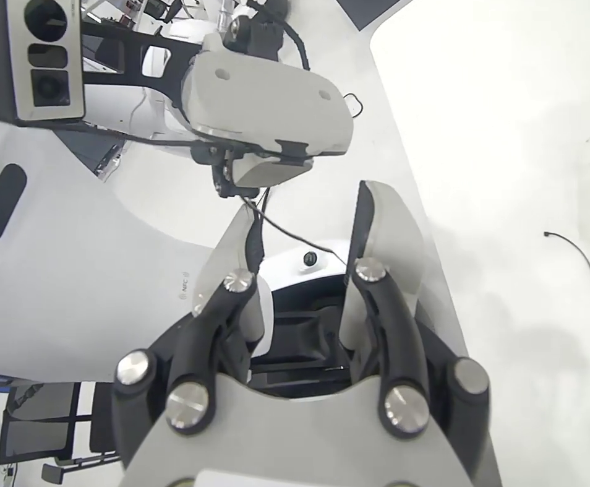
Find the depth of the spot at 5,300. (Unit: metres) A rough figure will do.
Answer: 0.22
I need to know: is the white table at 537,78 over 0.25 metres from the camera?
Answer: Yes.
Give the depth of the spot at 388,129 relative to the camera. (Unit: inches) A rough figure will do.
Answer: 51
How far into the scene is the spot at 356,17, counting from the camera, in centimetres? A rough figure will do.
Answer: 145
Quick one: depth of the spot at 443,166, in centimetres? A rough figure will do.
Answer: 40
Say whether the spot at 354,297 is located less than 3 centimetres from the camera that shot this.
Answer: No.
